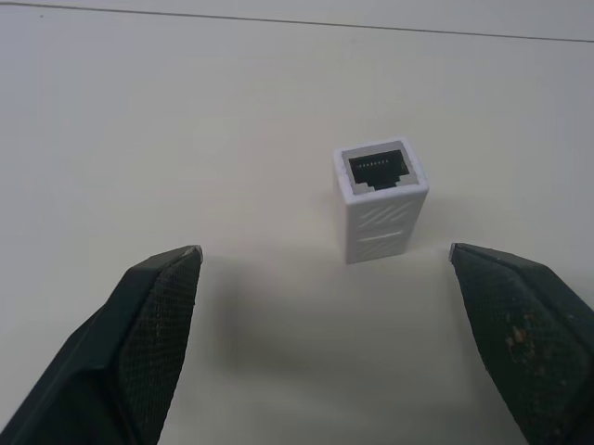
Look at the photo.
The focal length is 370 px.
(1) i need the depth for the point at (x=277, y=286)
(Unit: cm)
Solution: 10.7 centimeters.
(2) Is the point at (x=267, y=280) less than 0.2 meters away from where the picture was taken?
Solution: yes
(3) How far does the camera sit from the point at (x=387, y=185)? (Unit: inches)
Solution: The camera is 3.6 inches from the point at (x=387, y=185).
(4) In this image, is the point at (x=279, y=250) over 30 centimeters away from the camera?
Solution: no
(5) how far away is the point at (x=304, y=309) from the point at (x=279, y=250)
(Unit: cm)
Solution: Looks like 2.0 centimeters.
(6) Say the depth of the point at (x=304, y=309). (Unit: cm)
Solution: Depth: 10.4 centimeters.
